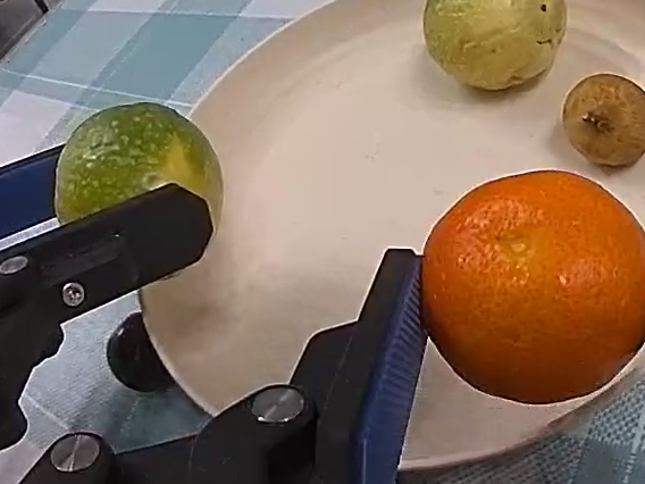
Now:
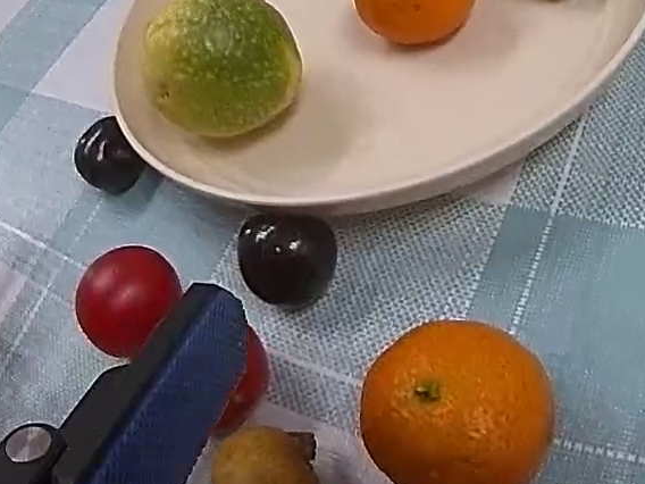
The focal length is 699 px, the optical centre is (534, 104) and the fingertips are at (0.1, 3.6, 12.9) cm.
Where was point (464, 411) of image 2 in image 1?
out of view
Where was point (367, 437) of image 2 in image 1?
out of view
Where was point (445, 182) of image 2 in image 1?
[521, 444]
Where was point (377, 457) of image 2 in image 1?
out of view
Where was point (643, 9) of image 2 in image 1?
out of view
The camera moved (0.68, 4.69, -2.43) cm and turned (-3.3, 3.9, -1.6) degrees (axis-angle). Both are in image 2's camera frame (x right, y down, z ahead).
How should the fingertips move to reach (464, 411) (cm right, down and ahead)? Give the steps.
Same point in image 1: out of view, so can't triangulate
Depth by eye ~ 12.0 cm
Right of the camera ~ -1.3 cm
Down from the camera ~ 5.7 cm
Offset = (right, down, depth) - fingertips = (-1.3, 5.7, 12.0) - (0.1, 3.6, 12.9) = (-1.4, 2.1, -0.9) cm
If I closed now, would that point be between the fingertips? maybe
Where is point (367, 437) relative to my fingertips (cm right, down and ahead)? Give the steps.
Same point in image 1: out of view, so can't triangulate
Depth by eye ~ 12.5 cm
Right of the camera ~ -3.3 cm
Down from the camera ~ 6.6 cm
Offset = (right, down, depth) - fingertips = (-3.3, 6.6, 12.5) - (0.1, 3.6, 12.9) = (-3.4, 3.0, -0.4) cm
If I closed now, would that point be between the fingertips? no
